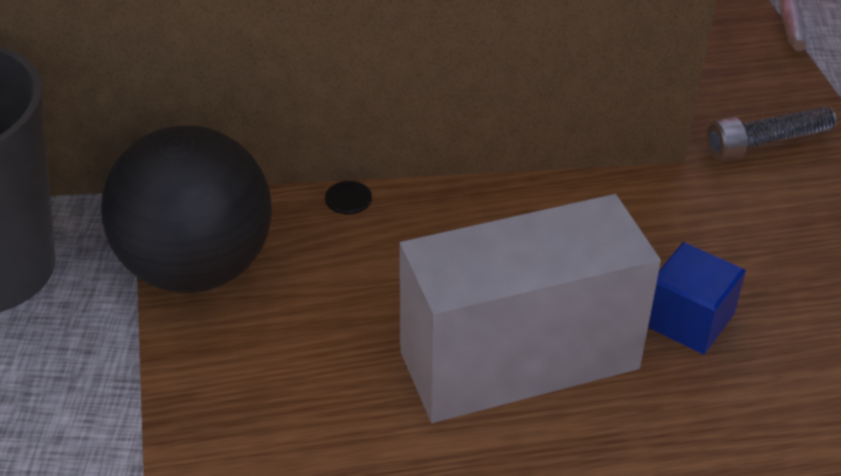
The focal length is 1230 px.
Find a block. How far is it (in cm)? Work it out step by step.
Location: (525, 305)
Edges: (401, 335), (656, 278)
Size in pixels = sqrt((656 - 401)^2 + (335 - 278)^2) = 261 px
Actual size ≈ 9.7 cm
Distance from the camera = focal length * actual size / size in pixels = 1230 * 9.7 / 261 = 45.7 cm
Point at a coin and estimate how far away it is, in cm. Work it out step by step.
Location: (348, 197)
Edges: (324, 197), (371, 197)
Size in pixels = 371 - 324 = 47 px
Actual size ≈ 2.1 cm
Distance from the camera = focal length * actual size / size in pixels = 1230 * 2.1 / 47 = 55.0 cm
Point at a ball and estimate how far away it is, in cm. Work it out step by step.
Location: (186, 208)
Edges: (101, 209), (271, 209)
Size in pixels = 271 - 101 = 170 px
Actual size ≈ 6.5 cm
Distance from the camera = focal length * actual size / size in pixels = 1230 * 6.5 / 170 = 47.0 cm
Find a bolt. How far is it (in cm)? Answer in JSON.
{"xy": [765, 131], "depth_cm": 56.3}
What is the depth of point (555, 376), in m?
0.46
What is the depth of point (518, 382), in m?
0.46
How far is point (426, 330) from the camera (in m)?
0.43
